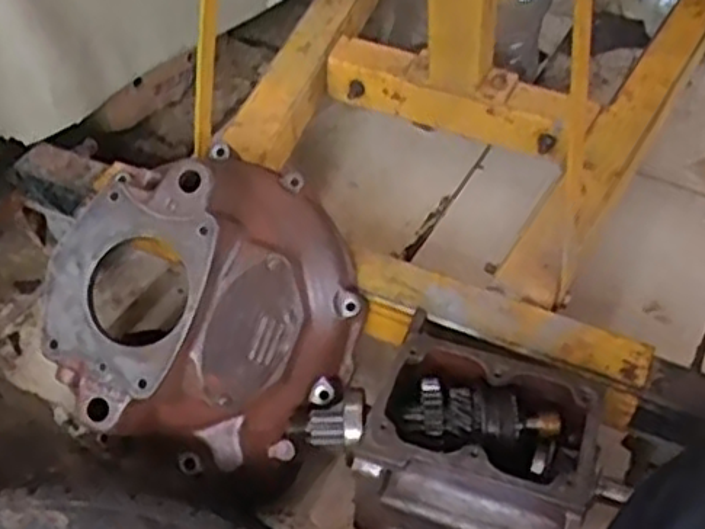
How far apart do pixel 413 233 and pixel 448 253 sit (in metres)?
0.064

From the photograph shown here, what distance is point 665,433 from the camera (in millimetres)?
903

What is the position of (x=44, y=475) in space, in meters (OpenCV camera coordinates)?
(-0.335, 0.230, 0.946)

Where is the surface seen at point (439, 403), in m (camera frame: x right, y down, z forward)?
(0.084, 0.133, 0.843)

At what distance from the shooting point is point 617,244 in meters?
1.246

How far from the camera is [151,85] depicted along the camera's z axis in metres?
1.379

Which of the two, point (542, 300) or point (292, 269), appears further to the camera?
point (542, 300)

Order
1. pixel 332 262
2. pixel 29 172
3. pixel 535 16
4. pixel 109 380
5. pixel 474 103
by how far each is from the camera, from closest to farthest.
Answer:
pixel 109 380
pixel 332 262
pixel 29 172
pixel 474 103
pixel 535 16

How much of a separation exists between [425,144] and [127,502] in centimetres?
77.0

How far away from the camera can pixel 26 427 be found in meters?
1.002

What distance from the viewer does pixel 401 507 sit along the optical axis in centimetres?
79.9

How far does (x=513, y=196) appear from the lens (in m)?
1.378

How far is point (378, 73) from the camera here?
1.254 metres

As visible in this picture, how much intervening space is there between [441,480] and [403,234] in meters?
0.525

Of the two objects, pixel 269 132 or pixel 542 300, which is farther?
pixel 269 132

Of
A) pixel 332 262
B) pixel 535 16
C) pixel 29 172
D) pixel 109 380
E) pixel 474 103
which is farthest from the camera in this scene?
pixel 535 16

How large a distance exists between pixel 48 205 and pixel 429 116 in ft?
1.796

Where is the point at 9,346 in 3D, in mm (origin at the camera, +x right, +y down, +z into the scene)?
(-433, 104, 1096)

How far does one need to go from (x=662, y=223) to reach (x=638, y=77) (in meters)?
0.214

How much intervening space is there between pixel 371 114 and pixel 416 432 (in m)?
0.642

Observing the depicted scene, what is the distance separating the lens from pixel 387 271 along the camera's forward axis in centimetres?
98.4

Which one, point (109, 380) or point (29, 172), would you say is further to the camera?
point (29, 172)

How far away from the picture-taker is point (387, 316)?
38.08 inches
